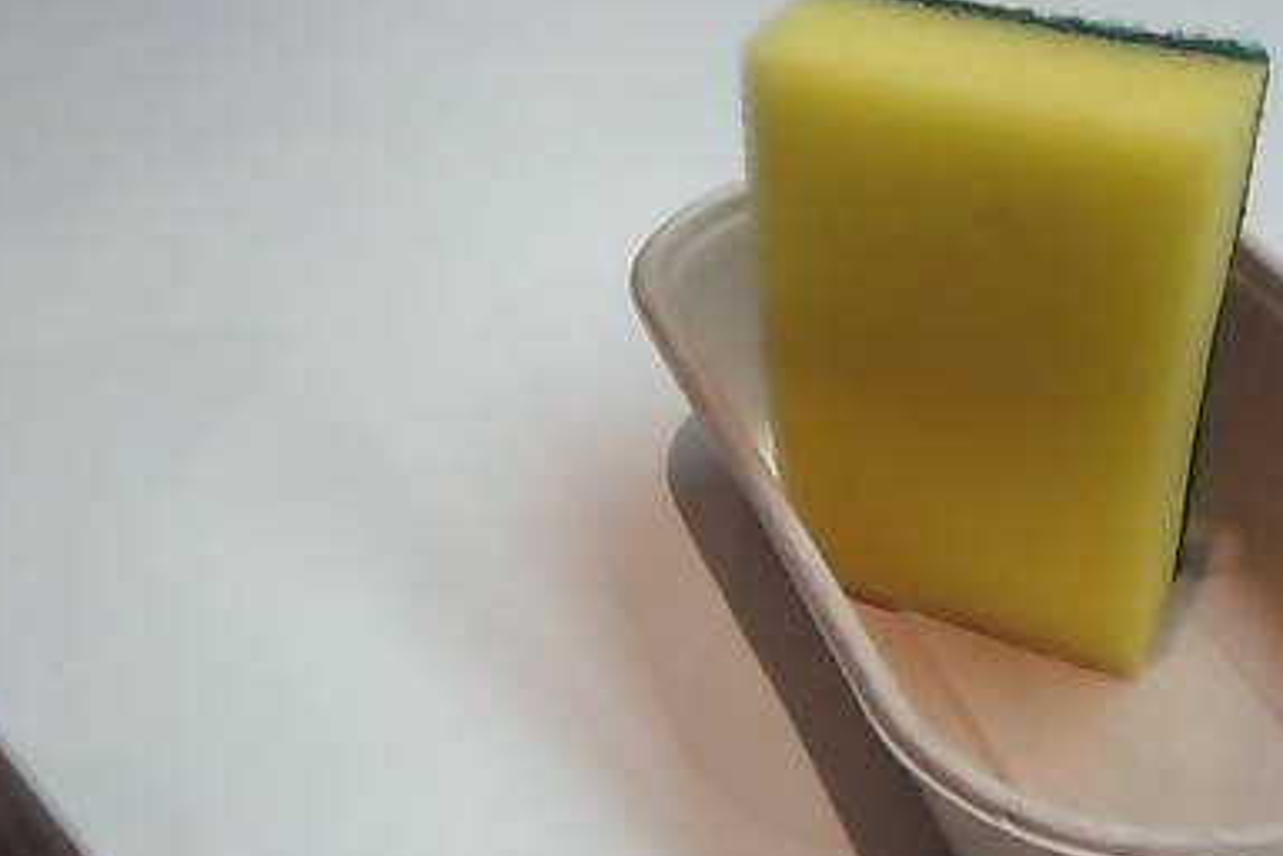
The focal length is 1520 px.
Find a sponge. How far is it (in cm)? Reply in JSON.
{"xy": [993, 188], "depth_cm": 21.0}
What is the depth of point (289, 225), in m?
0.396
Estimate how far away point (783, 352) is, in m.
0.249
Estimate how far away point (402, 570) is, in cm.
29.2
